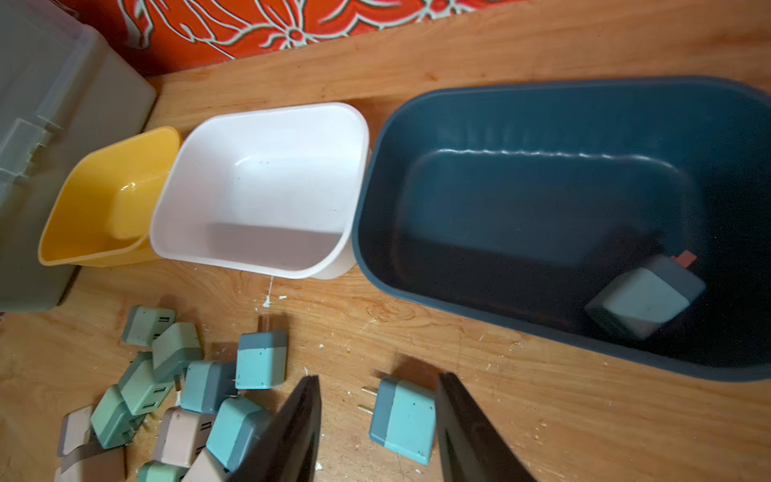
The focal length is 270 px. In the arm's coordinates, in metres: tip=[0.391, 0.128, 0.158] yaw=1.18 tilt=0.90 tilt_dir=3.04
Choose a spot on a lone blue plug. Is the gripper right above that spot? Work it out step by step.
Lone blue plug: pixel (402, 421)
Spot straight below the gripper: (436, 368)
Offset right in the image ≈ -0.023 m
Offset up in the image ≈ -0.032 m
Image right, in the arm's axes = (cos(yaw), sin(yaw)) = (cos(1.18), sin(1.18)) = (0.381, 0.925)
Image up, in the arm's axes = (-sin(yaw), cos(yaw)) = (-0.925, 0.381)
Move = offset right × image right + offset up × image up = -0.023 × (0.381, 0.925) + (-0.032) × (-0.925, 0.381) = (0.021, -0.033) m
Goal = tip + move = (0.391, 0.128) + (0.021, -0.033) = (0.412, 0.095) m
Length of the move = √(0.021² + (-0.033)²) = 0.039 m
Lined up (within 0.02 m)? 0.039 ≥ 0.02, so no
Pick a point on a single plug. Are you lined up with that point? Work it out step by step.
Single plug: pixel (643, 304)
Spot straight below the gripper: (436, 368)
Offset right in the image ≈ 0.128 m
Offset up in the image ≈ 0.036 m
Image right, in the arm's axes = (cos(yaw), sin(yaw)) = (cos(1.18), sin(1.18)) = (0.381, 0.925)
Image up, in the arm's axes = (-sin(yaw), cos(yaw)) = (-0.925, 0.381)
Move = offset right × image right + offset up × image up = 0.128 × (0.381, 0.925) + 0.036 × (-0.925, 0.381) = (0.015, 0.132) m
Goal = tip + move = (0.391, 0.128) + (0.015, 0.132) = (0.406, 0.260) m
Length of the move = √(0.015² + 0.132²) = 0.133 m
Lined up (within 0.02 m)? 0.133 ≥ 0.02, so no
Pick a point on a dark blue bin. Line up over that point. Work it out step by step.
Dark blue bin: pixel (542, 121)
Spot straight below the gripper: (436, 368)
Offset right in the image ≈ 0.103 m
Offset up in the image ≈ 0.173 m
Image right, in the arm's axes = (cos(yaw), sin(yaw)) = (cos(1.18), sin(1.18)) = (0.381, 0.925)
Image up, in the arm's axes = (-sin(yaw), cos(yaw)) = (-0.925, 0.381)
Move = offset right × image right + offset up × image up = 0.103 × (0.381, 0.925) + 0.173 × (-0.925, 0.381) = (-0.121, 0.161) m
Goal = tip + move = (0.391, 0.128) + (-0.121, 0.161) = (0.270, 0.289) m
Length of the move = √((-0.121)² + 0.161²) = 0.201 m
Lined up already (within 0.02 m)? 0.201 ≥ 0.02, so no
